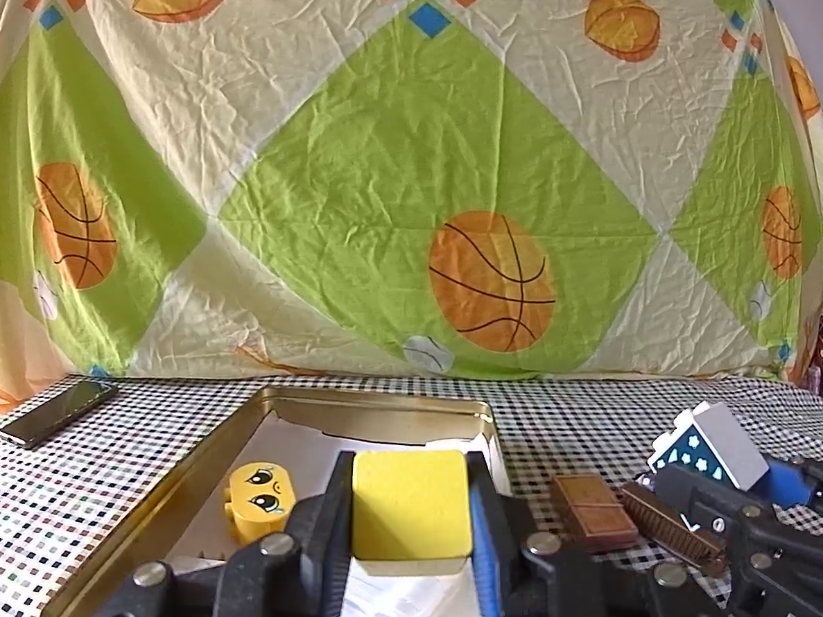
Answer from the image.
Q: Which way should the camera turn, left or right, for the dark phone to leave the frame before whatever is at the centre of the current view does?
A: right
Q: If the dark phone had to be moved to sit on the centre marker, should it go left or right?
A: right
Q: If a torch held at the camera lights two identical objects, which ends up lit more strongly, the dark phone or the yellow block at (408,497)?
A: the yellow block
